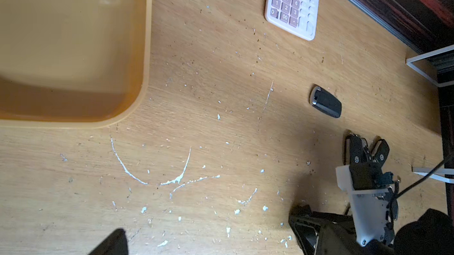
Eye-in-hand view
The black key fob at (324, 100) lies at roughly 41.7 centimeters from the camera.
The side offset from the fingertips to the black key fob at (324, 100) works out to 19.3 centimeters to the right.
